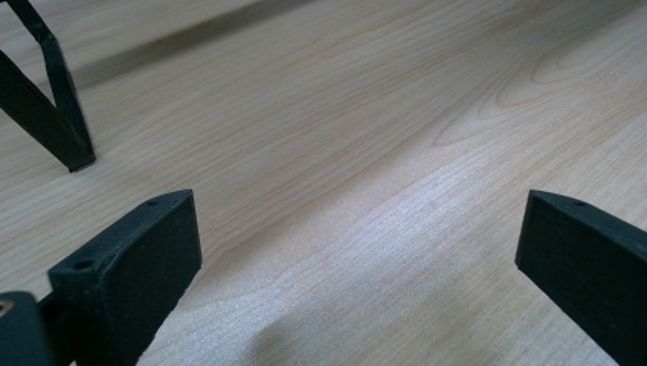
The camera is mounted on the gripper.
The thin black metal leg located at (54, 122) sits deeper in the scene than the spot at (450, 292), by 40 mm.
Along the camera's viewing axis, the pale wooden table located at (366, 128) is 171 mm out.
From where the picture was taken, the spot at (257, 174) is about 158 mm away.
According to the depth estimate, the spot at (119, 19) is 301 mm from the camera.
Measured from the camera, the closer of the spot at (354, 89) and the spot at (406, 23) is the spot at (354, 89).
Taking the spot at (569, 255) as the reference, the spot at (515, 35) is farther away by 137 mm.
